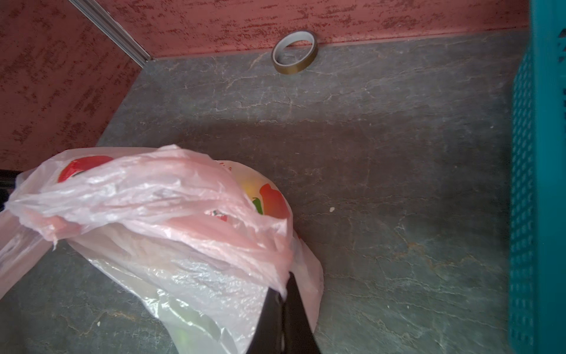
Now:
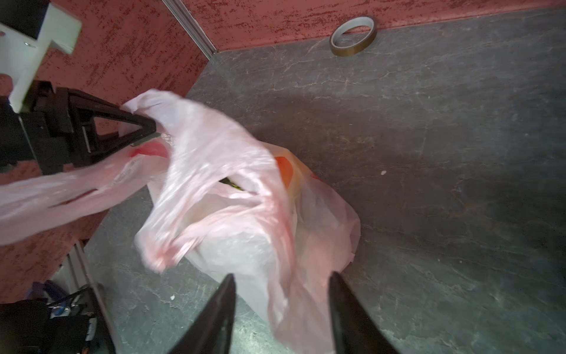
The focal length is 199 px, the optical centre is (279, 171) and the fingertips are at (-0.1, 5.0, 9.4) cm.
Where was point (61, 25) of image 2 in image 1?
out of view
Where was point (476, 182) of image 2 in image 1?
[417, 218]
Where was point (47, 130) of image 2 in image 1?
out of view
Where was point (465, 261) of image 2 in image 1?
[411, 306]
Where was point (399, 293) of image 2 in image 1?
[354, 348]
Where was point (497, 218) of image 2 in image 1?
[437, 256]
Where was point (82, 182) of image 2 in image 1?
out of view
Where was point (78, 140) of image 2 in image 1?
out of view
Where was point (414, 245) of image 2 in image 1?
[365, 291]
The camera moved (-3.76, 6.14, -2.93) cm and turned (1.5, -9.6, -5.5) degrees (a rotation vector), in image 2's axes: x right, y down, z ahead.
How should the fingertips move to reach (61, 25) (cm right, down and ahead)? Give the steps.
Same point in image 1: out of view, so can't triangulate
Estimated depth ≈ 16.8 cm
Right of the camera ≈ -18.5 cm
Down from the camera ≈ -11.6 cm
Offset = (right, down, depth) - fingertips = (-18.5, -11.6, 16.8) - (-0.1, 5.0, 9.4) = (-18.4, -16.6, 7.4) cm
Between the fingers? no
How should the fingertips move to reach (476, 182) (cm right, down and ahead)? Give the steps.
Same point in image 1: (417, 218)
Lens distortion: small
Corrected for the turn = (417, 218) rotated by (-1.5, 9.6, 5.5) degrees = (468, 248)
Shift in y = 248 - 182 = 66 px
Pixels from centre = 248 - 171 = 77 px
Depth = (focal length × move down - pixels from centre × move ahead) / shift = (199 × 6.14 - 77 × (-2.93)) / 66 = (1221.86 - (-225.61)) / 66 = 1447.47 / 66 = 21.9 cm
Right of the camera ≈ 21.8 cm
Down from the camera ≈ 1.1 cm
Offset = (right, down, depth) - fingertips = (21.8, 1.1, 21.9) - (-0.1, 5.0, 9.4) = (21.9, -3.9, 12.5) cm
Between the fingers? no
